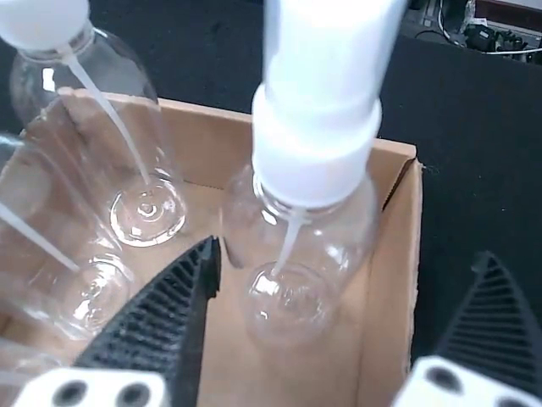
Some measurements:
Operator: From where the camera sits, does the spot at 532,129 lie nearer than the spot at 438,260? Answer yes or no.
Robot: No
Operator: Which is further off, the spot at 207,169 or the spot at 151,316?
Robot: The spot at 207,169
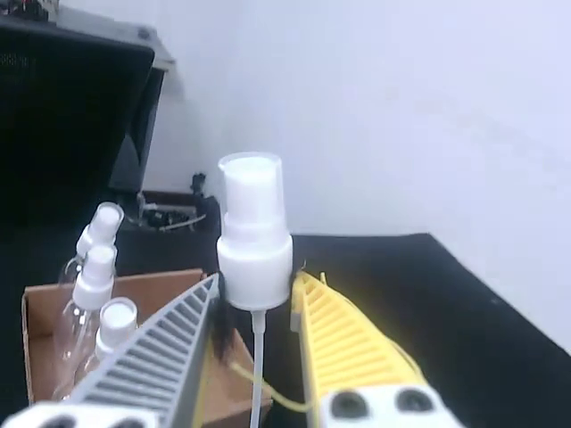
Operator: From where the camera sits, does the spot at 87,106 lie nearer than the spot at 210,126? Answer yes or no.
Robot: Yes
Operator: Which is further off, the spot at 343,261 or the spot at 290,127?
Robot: The spot at 290,127
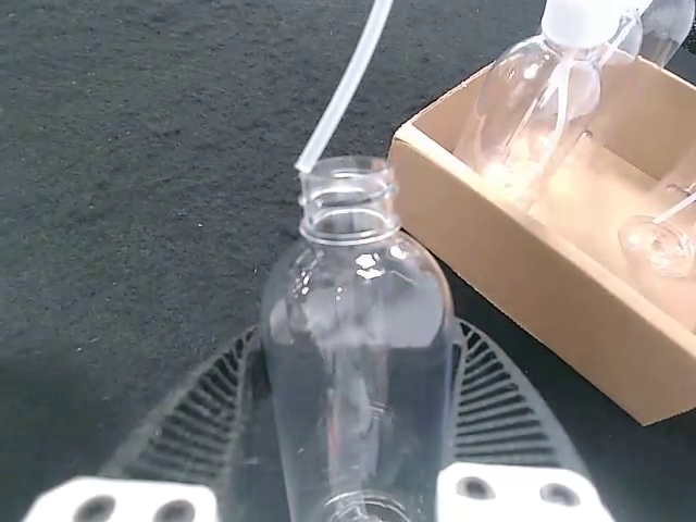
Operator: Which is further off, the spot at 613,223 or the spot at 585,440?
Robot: The spot at 613,223
